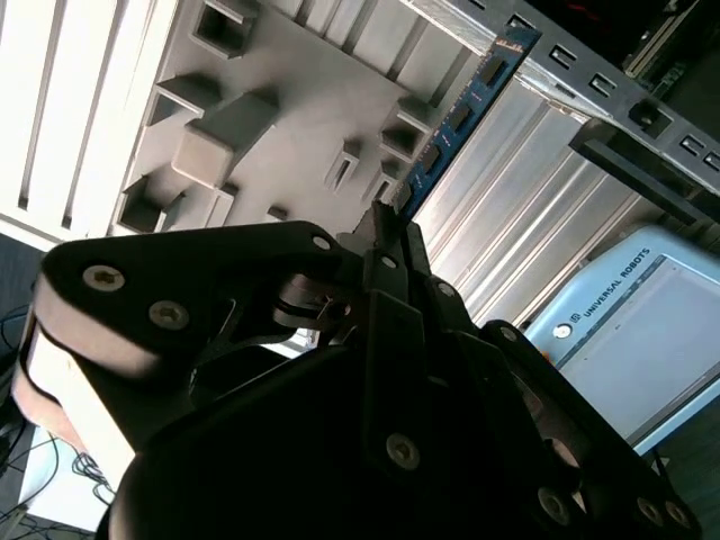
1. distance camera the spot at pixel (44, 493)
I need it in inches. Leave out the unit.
71.6
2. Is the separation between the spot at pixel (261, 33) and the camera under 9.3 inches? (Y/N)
N.
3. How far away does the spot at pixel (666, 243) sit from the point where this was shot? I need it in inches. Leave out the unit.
14.6
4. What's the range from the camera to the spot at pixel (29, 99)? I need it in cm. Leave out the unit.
35.8
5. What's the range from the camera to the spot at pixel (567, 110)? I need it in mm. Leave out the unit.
307
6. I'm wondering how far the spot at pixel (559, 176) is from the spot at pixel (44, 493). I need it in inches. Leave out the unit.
90.2
